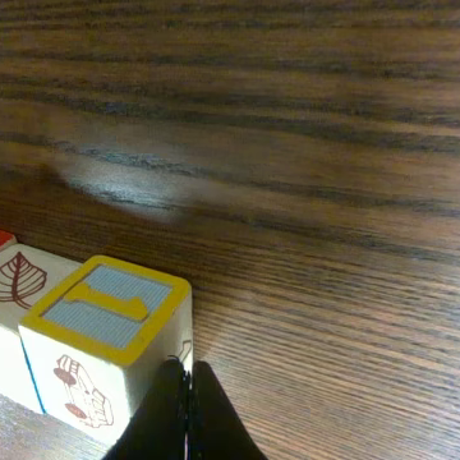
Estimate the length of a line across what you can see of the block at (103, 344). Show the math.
Physical span ≈ 4.4 cm
Edge pixels: (43, 404), (173, 276)
Apparent span = √((173 - 43)² + (404 - 276)²) = 182 px
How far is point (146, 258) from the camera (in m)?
0.106
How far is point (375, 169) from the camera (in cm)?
7.1
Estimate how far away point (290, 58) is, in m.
0.069
